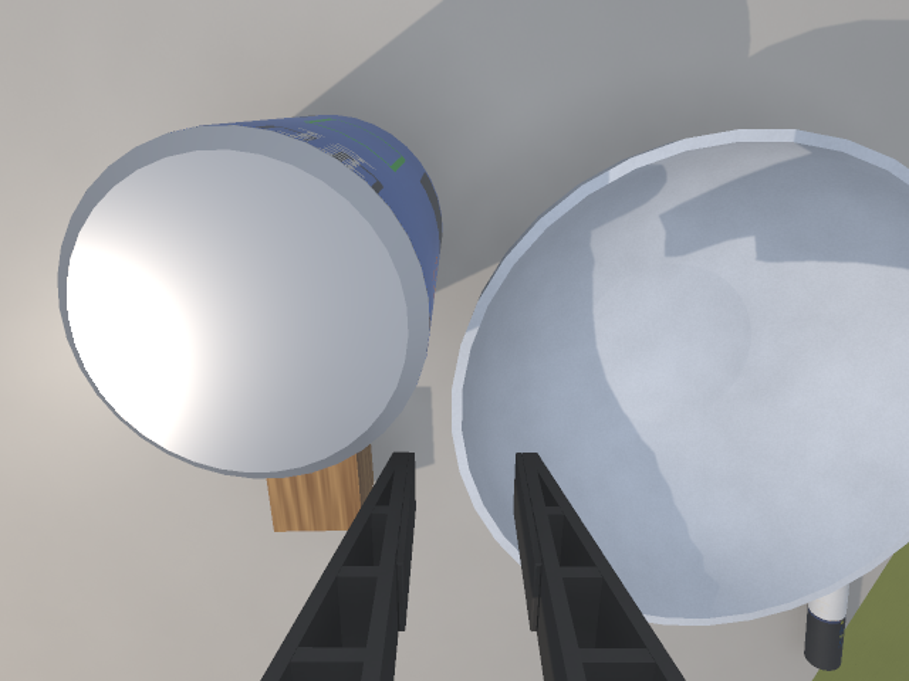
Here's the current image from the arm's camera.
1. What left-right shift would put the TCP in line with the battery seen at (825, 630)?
Something like 0.154m to the right.
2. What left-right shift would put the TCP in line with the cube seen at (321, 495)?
Something like 0.049m to the left.
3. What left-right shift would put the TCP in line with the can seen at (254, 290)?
Something like 0.040m to the left.
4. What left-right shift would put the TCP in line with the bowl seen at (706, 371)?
Something like 0.092m to the right.
